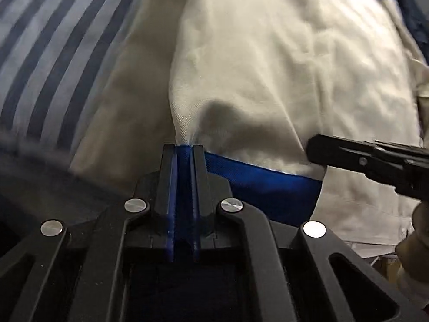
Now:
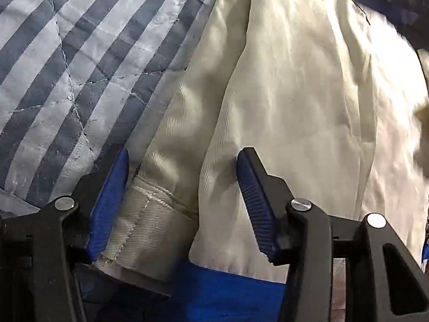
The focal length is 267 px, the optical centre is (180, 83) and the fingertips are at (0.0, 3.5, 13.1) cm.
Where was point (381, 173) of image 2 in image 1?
[345, 108]
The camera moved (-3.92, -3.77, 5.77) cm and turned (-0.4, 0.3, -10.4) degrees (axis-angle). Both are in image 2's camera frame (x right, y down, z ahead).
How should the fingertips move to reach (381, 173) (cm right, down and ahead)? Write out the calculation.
In image 1: (345, 108)
Lens distortion: too large to triangulate
Estimated depth ~ 22.8 cm
Right of the camera ~ 22.9 cm
Down from the camera ~ 10.3 cm
From the fingertips = (right, down, depth) - fingertips = (22.9, 10.3, 22.8) - (0.0, 3.5, 13.1) = (22.9, 6.8, 9.7) cm
Is that point where the fingertips would close? no
